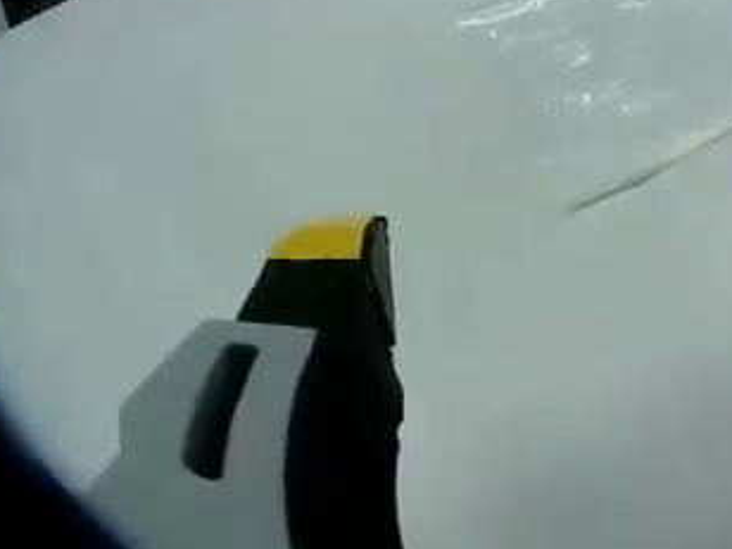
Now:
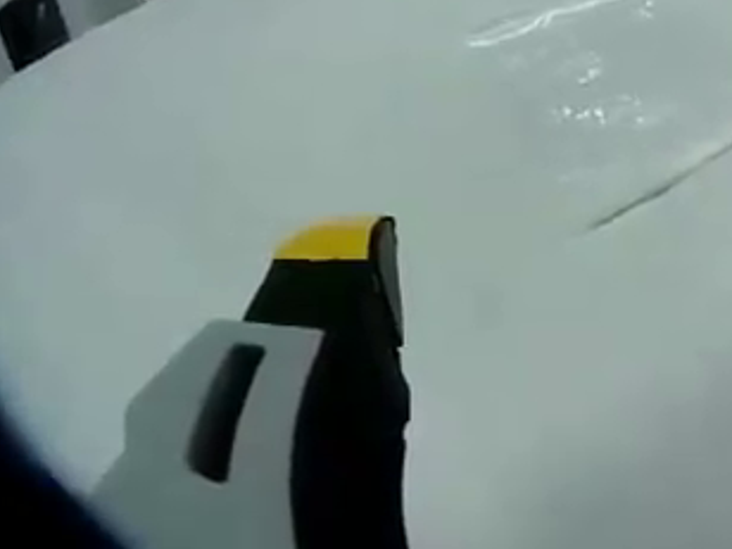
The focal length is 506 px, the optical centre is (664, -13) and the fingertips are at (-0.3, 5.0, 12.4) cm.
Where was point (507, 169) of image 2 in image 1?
[493, 150]
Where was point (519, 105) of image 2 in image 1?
[508, 87]
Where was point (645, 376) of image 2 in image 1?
[622, 366]
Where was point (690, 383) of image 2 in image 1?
[669, 376]
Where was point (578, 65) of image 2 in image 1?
[570, 50]
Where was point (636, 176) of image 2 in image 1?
[622, 163]
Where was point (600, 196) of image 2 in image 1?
[585, 180]
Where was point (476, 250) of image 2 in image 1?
[460, 231]
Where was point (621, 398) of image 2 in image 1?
[597, 387]
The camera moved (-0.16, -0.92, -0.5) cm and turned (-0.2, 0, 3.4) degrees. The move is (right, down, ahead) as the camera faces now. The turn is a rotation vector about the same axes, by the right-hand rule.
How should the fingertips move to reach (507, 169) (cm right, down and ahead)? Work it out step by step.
In image 1: (493, 150)
Lens distortion: too large to triangulate
Depth by eye ≈ 26.3 cm
Right of the camera ≈ -8.9 cm
Down from the camera ≈ 10.3 cm
From the fingertips = (right, down, depth) - fingertips = (-8.9, 10.3, 26.3) - (-0.3, 5.0, 12.4) = (-8.6, 5.3, 13.9) cm
Between the fingers? no
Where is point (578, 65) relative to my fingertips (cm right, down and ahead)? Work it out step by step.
In image 1: (570, 50)
Lens distortion: too large to triangulate
Depth by eye ≈ 36.1 cm
Right of the camera = (x - centre x) · depth / focal length = (578 - 664) · 36.1 / 506 = -6.1 cm
Down from the camera = (y - centre y) · depth / focal length = (65 - (-13)) · 36.1 / 506 = 5.6 cm
From the fingertips = (right, down, depth) - fingertips = (-6.1, 5.6, 36.1) - (-0.3, 5.0, 12.4) = (-5.8, 0.6, 23.7) cm
Between the fingers? no
